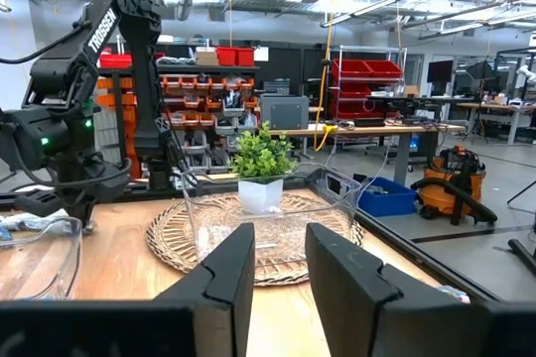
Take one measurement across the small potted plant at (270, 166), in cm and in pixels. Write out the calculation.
Actual size ≈ 10.9 cm
Endpoints: (238, 174), (292, 161)
Size in pixels = sqrt((292 - 238)^2 + (174 - 161)^2) = 56 px
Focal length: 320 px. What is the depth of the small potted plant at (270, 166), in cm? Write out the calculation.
Depth = focal length * actual size / size in pixels = 320 * 10.9 / 56 = 62.3 cm
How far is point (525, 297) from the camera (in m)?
1.841
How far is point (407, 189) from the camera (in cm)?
308.0
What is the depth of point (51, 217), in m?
0.621
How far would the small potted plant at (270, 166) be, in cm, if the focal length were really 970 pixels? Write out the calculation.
Depth = focal length * actual size / size in pixels = 970 * 10.9 / 56 = 188.8 cm
